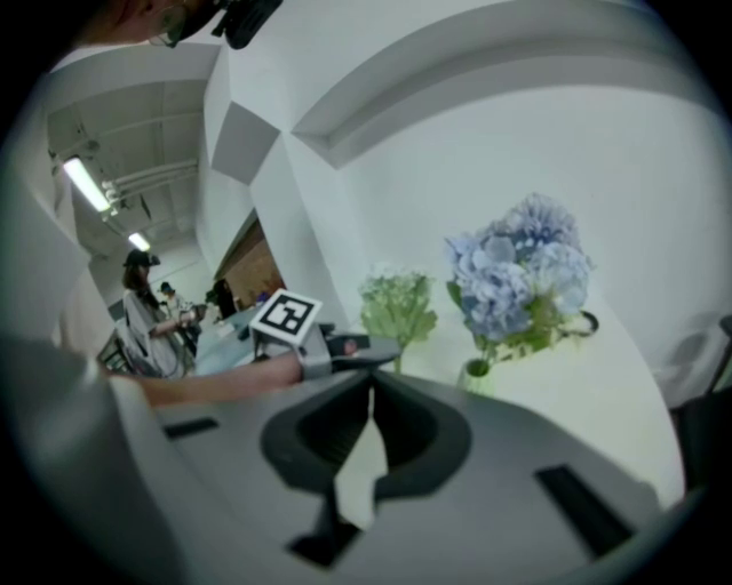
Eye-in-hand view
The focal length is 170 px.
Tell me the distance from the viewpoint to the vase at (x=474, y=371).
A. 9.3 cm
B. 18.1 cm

B

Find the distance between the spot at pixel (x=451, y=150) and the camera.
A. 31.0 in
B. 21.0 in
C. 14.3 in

C

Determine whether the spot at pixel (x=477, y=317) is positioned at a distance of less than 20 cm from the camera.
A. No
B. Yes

B

